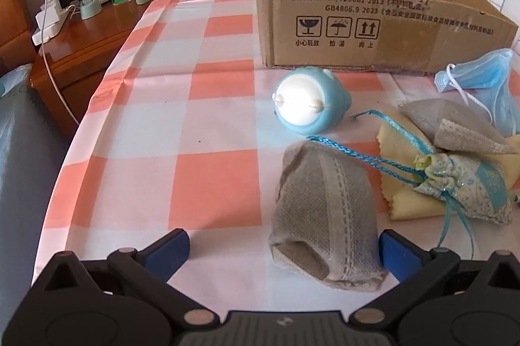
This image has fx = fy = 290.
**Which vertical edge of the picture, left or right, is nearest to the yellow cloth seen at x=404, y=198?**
right

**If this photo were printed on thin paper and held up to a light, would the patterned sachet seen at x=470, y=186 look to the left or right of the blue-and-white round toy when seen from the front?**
right

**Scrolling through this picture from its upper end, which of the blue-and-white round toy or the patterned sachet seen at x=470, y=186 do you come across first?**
the blue-and-white round toy

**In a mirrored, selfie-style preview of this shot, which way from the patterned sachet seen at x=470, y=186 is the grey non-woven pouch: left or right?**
right

